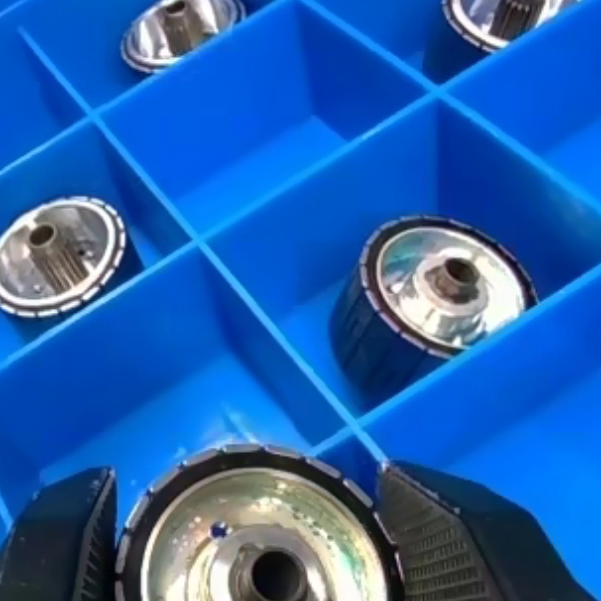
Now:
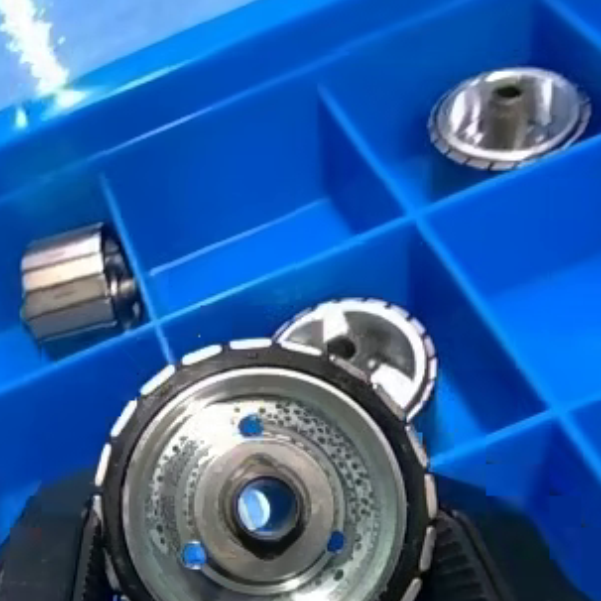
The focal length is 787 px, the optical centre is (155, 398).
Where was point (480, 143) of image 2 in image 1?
[165, 56]
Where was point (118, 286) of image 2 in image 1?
out of view
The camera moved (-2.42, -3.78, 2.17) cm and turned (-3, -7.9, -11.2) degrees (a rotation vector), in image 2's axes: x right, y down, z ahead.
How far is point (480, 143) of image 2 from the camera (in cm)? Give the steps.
In image 1: (165, 56)
Lens distortion: small
Without the rotation = (165, 56) rotated by (3, 7.9, 11.2) degrees = (349, 19)
Disparity in x = 349 - 480 = -131 px
Pixels from centre = 349 - 155 = 194 px
Depth = (focal length * move right - pixels from centre * move ahead) / disparity = (787 * (-2.42) - 194 * 2.17) / (-131) = (-1904.54 - 420.98) / (-131) = -2325.52 / (-131) = 17.8 cm
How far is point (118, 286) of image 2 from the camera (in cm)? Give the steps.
In image 1: out of view, so can't triangulate
Depth by eye ≈ 17.7 cm
